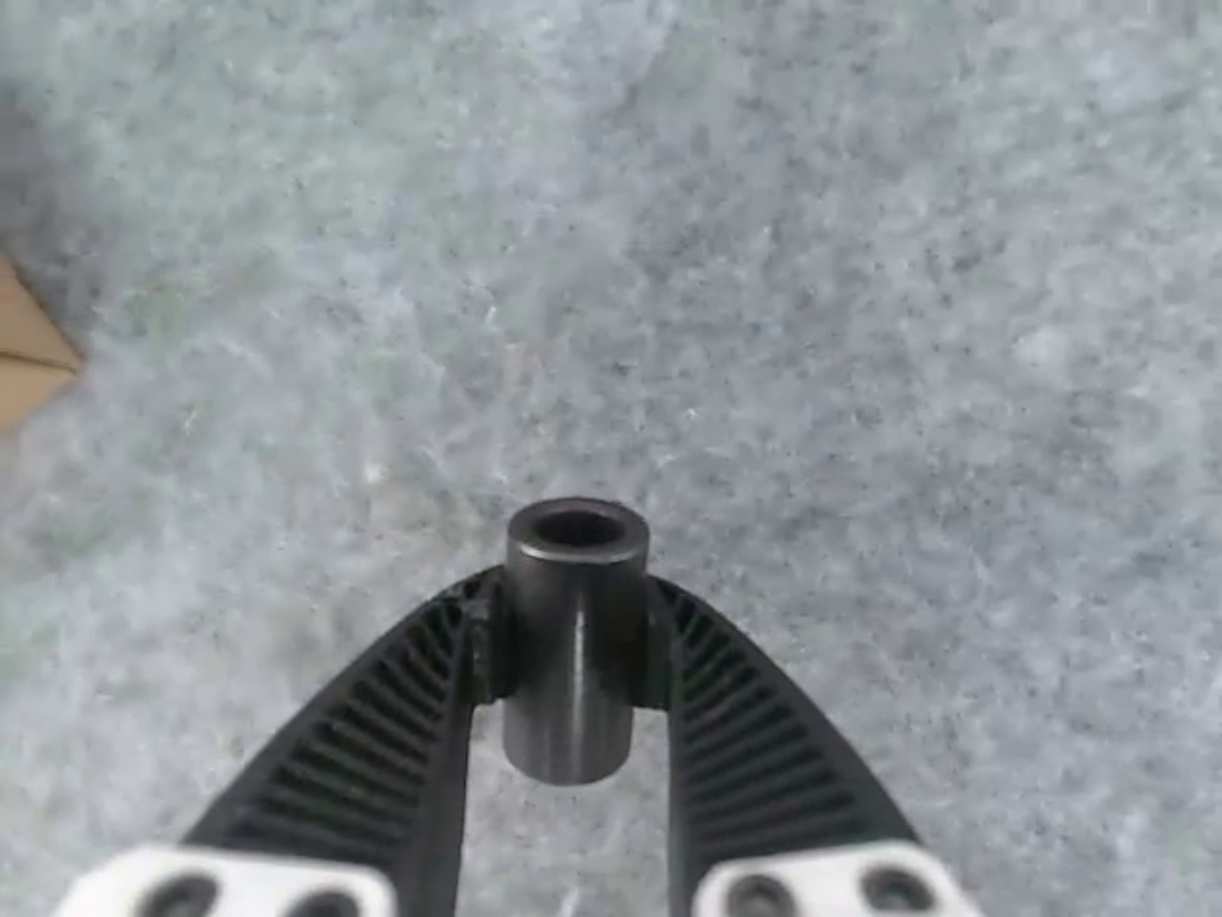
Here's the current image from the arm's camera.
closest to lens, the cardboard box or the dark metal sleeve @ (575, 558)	the dark metal sleeve
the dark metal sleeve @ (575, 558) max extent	4.1 centimeters
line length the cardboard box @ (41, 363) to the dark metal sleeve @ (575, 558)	11.4 centimeters
